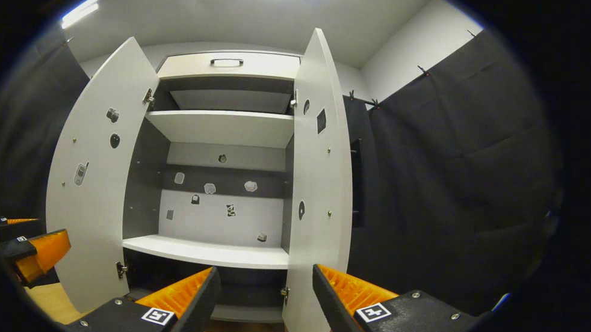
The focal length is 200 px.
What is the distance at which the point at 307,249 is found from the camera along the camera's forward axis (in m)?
0.325

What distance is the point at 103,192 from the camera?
0.912 feet

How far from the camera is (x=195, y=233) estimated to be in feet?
2.117

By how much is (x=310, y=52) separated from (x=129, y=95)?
0.489 meters

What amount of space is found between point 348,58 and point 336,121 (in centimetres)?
262.6

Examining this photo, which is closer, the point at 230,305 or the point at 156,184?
the point at 230,305

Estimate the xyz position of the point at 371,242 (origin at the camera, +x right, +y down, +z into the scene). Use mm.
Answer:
(417, 445, 893)

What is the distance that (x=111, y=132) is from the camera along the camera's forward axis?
0.298 metres

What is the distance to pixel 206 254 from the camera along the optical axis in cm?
44.0

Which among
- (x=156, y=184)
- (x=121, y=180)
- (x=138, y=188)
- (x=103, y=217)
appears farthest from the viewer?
(x=156, y=184)

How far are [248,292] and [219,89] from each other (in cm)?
84.7

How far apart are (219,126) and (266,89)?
0.746 feet

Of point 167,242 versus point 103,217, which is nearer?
point 103,217

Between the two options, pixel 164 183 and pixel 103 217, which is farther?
pixel 164 183

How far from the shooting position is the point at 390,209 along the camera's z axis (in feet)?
3.074

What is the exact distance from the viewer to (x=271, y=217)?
749 millimetres

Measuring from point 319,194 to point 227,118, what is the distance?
0.398 meters

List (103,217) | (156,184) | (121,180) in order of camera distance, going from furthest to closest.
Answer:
(156,184) → (121,180) → (103,217)

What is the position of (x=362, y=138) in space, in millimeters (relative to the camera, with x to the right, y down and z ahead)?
(411, -191, 1122)

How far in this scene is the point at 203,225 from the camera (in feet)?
2.179

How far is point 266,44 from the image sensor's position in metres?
1.924

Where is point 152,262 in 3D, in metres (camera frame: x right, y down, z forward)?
(-0.530, 0.419, 0.492)

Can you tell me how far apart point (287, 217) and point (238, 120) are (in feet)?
1.322
